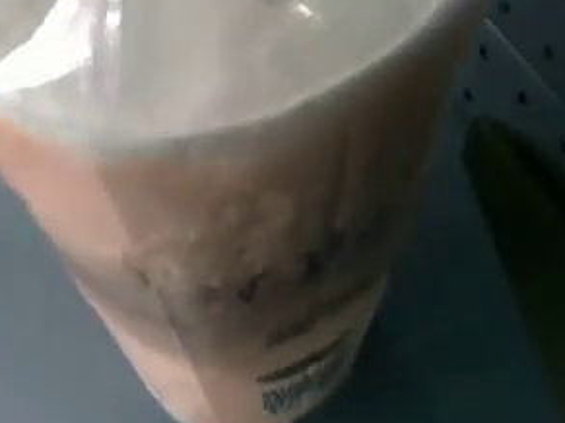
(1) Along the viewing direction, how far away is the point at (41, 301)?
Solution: 10.2 inches
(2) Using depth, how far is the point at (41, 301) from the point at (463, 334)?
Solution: 6.4 inches
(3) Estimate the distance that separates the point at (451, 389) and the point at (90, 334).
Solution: 5.2 inches
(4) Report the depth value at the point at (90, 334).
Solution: 9.9 inches
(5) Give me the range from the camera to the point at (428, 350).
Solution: 9.1 inches
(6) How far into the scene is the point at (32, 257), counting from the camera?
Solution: 10.6 inches
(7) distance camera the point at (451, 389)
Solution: 8.9 inches
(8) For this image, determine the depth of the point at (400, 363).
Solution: 9.0 inches
